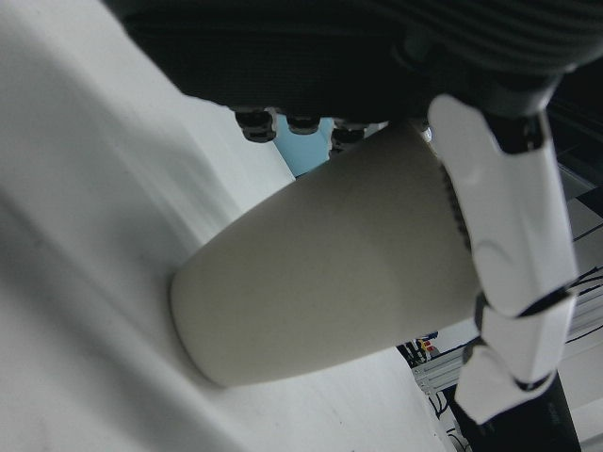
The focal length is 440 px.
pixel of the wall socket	wall socket not visible
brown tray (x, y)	not in the image
